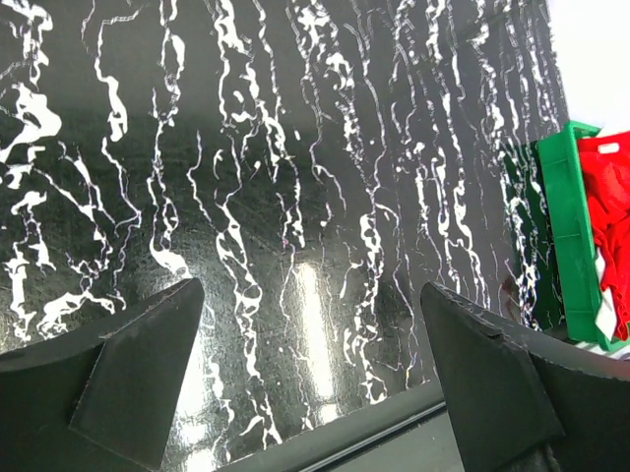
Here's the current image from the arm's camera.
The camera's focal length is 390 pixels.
The distance from the camera to pixel (76, 38) is 0.298 metres.
The distance from the camera to pixel (351, 92) is 0.447 metres.
The distance from the camera to pixel (244, 63) is 0.375 metres.
The distance from the camera to pixel (304, 282) is 0.379 metres.
